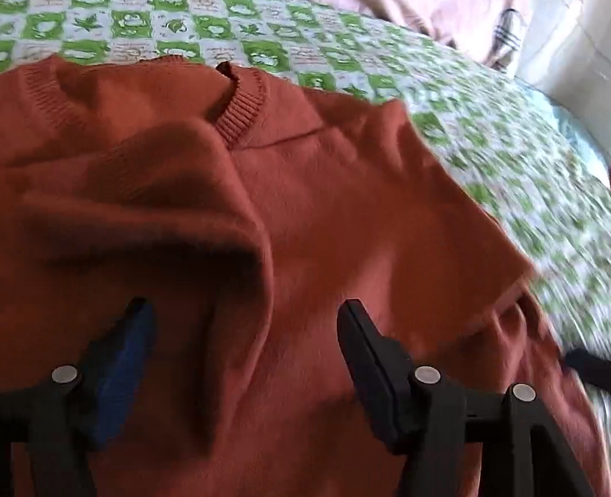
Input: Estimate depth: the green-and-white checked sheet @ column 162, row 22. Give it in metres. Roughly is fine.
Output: About 0.25 m from the camera.
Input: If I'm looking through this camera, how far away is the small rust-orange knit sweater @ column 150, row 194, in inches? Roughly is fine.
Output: It's about 5 in away.
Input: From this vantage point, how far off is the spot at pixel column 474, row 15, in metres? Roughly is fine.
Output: The camera is 0.52 m from the spot at pixel column 474, row 15.
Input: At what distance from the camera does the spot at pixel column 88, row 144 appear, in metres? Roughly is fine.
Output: Around 0.16 m.
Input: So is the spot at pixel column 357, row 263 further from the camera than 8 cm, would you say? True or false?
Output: true
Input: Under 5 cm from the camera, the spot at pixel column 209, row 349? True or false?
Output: false
